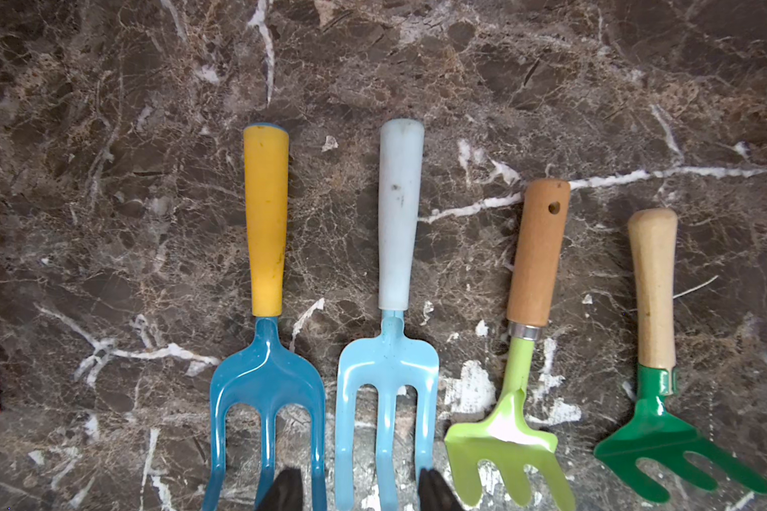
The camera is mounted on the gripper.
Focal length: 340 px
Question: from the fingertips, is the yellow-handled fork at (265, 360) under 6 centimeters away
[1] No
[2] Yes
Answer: [1] No

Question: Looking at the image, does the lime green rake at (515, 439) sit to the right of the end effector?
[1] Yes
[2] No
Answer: [1] Yes

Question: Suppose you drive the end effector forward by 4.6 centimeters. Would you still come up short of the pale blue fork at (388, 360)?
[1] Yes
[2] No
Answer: [1] Yes

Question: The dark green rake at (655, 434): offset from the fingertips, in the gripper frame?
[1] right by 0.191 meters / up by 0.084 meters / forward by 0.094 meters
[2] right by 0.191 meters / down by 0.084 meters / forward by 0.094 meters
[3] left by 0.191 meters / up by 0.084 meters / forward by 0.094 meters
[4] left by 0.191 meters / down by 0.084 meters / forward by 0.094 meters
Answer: [2] right by 0.191 meters / down by 0.084 meters / forward by 0.094 meters

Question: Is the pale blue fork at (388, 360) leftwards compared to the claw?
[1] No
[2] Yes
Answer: [1] No

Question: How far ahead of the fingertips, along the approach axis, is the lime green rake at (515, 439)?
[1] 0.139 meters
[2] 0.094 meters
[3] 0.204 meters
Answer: [2] 0.094 meters

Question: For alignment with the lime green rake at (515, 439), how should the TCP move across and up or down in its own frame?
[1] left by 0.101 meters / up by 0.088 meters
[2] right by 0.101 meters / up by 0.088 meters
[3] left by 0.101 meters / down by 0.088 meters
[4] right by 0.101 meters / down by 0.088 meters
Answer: [4] right by 0.101 meters / down by 0.088 meters

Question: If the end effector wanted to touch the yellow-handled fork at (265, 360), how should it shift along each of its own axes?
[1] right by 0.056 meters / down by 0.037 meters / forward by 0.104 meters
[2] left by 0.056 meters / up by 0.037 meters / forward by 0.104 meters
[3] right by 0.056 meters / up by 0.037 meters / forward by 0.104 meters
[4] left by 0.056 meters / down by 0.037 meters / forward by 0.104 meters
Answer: [4] left by 0.056 meters / down by 0.037 meters / forward by 0.104 meters

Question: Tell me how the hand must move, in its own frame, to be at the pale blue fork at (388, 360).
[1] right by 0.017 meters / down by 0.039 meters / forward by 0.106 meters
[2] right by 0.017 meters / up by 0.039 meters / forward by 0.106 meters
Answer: [1] right by 0.017 meters / down by 0.039 meters / forward by 0.106 meters

